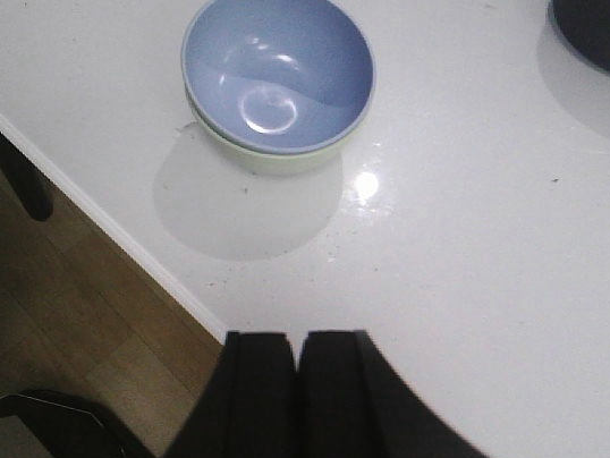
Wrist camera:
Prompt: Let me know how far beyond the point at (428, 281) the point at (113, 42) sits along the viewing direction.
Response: 0.07m

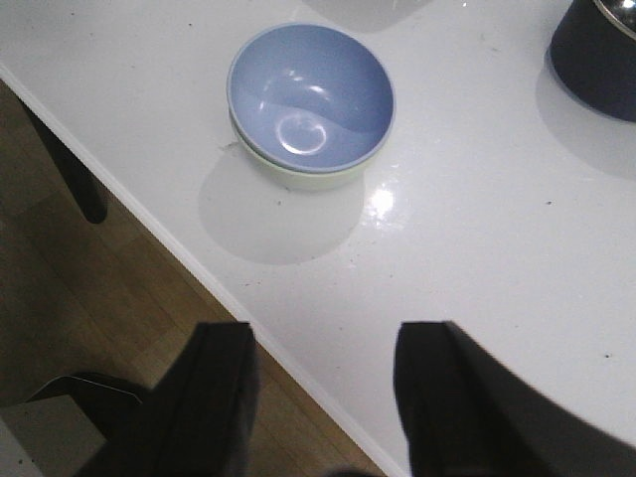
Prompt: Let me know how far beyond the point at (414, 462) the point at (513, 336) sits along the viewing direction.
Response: 0.29m

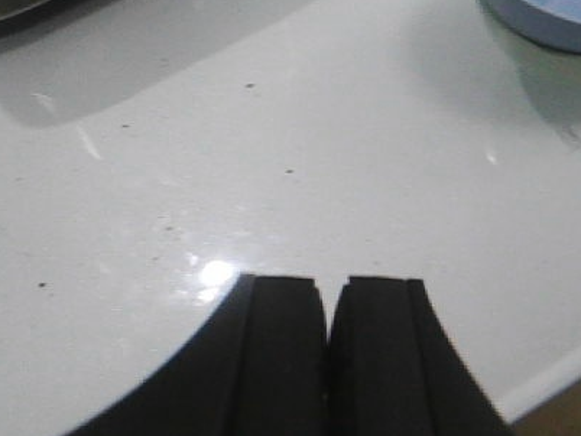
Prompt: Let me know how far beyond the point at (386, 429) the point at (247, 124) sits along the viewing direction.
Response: 0.36m

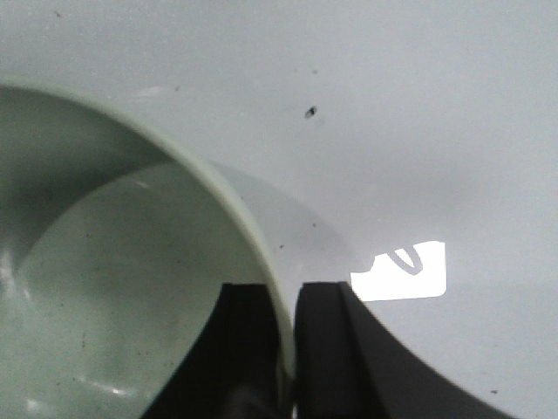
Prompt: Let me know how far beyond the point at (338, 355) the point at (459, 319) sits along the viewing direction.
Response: 0.07m

